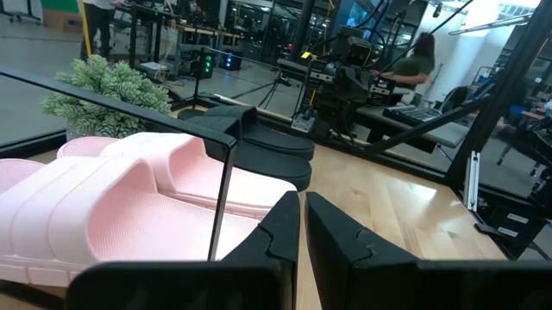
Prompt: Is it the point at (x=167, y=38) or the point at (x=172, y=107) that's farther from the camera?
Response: The point at (x=167, y=38).

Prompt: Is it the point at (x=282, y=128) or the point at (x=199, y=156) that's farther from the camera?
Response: The point at (x=282, y=128).

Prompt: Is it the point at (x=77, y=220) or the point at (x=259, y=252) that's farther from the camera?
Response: The point at (x=77, y=220).

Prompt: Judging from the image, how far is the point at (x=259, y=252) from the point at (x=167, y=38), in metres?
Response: Around 4.520 meters.

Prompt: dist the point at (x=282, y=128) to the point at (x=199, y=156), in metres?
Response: Around 0.481 meters.

